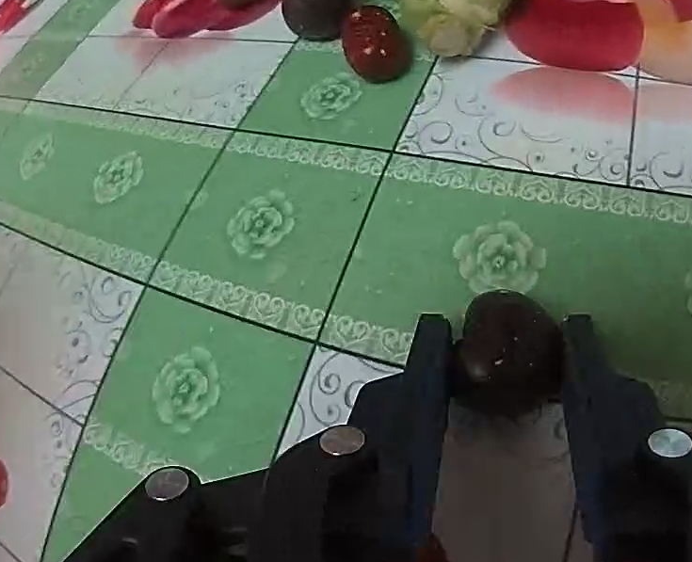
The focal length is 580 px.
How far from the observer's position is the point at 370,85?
182 millimetres

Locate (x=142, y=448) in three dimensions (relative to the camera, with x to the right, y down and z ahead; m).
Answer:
(-0.055, 0.045, 0.142)

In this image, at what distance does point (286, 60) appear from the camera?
20.1 centimetres

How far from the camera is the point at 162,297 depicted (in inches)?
6.39

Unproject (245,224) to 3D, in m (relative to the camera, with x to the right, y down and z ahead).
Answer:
(-0.030, -0.015, 0.167)

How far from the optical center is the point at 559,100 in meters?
0.16

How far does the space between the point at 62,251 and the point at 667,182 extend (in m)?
0.19

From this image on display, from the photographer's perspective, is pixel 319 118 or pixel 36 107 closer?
pixel 319 118

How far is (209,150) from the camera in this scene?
0.19 metres

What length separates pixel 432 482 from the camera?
0.08 m

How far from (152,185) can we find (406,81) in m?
0.09

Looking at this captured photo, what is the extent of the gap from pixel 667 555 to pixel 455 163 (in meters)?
0.12

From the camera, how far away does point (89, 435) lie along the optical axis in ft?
0.48

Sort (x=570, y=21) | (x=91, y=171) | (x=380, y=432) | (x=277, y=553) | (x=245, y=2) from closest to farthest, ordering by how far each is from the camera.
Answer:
(x=277, y=553) → (x=380, y=432) → (x=570, y=21) → (x=91, y=171) → (x=245, y=2)

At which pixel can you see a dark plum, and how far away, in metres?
[510,350], 0.108 metres

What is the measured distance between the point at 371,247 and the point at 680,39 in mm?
125

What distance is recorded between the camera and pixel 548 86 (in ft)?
0.53

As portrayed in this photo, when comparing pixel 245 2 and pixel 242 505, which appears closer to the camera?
pixel 242 505
